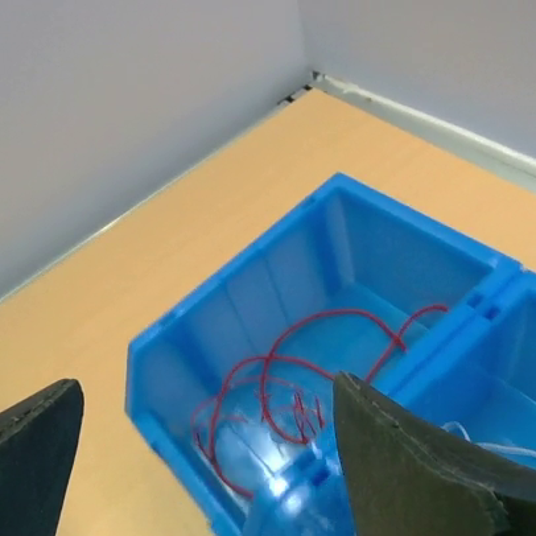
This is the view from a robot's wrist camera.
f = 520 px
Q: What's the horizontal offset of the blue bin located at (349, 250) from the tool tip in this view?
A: 0.108 m right
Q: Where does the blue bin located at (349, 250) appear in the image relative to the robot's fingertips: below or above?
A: Above
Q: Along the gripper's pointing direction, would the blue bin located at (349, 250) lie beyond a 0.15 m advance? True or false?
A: True
